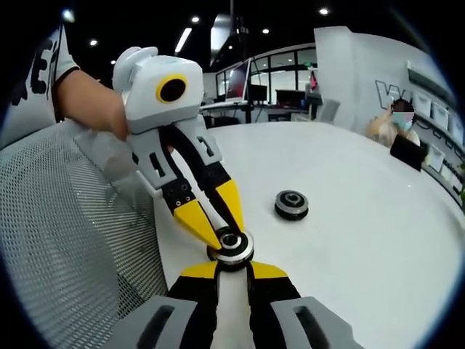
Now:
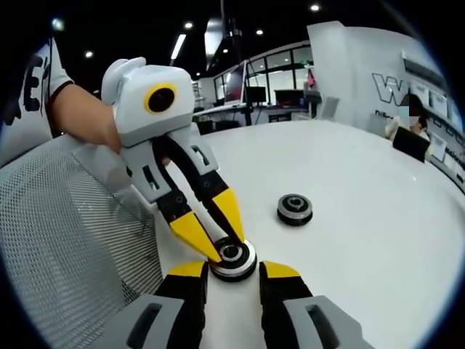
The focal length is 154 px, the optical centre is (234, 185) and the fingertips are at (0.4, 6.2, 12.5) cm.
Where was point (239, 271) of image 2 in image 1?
[237, 259]
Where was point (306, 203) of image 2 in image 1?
[302, 200]
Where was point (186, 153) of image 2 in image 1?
[191, 143]
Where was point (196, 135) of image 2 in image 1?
[202, 127]
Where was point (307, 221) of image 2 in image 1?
[303, 216]
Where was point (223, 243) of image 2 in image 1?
[223, 232]
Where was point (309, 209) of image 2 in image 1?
[305, 205]
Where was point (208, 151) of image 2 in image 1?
[213, 143]
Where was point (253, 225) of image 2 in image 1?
[251, 217]
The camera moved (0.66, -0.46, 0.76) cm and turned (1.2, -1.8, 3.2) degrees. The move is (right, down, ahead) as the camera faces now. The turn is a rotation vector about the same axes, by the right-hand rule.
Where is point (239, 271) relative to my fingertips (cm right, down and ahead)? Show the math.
In image 1: (237, 259)
Lens distortion: too large to triangulate
Estimated depth ≈ 10.9 cm
Right of the camera ≈ 0.5 cm
Down from the camera ≈ 6.8 cm
From the fingertips = (right, down, depth) - fingertips = (0.5, 6.8, 10.9) - (0.4, 6.2, 12.5) = (0.1, 0.6, -1.6) cm
Would closing now pinch that exact spot? yes
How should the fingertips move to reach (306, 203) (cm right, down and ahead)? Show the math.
In image 1: (302, 200)
Lens distortion: small
Corrected for the turn = (302, 200) rotated by (-1.2, 1.8, -3.2) degrees = (309, 199)
Disparity in y = 199 - 203 = -4 px, too small to triangulate
Estimated depth ≈ 16.6 cm
Right of the camera ≈ 8.5 cm
Down from the camera ≈ 2.2 cm
From the fingertips = (right, down, depth) - fingertips = (8.5, 2.2, 16.6) - (0.4, 6.2, 12.5) = (8.1, -4.0, 4.1) cm
Would closing now pinch that exact spot? no
